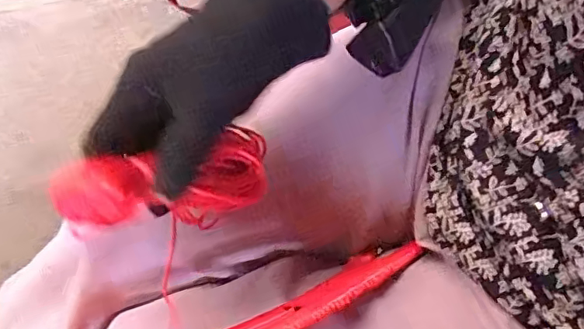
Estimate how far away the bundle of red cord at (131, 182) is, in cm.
30.2
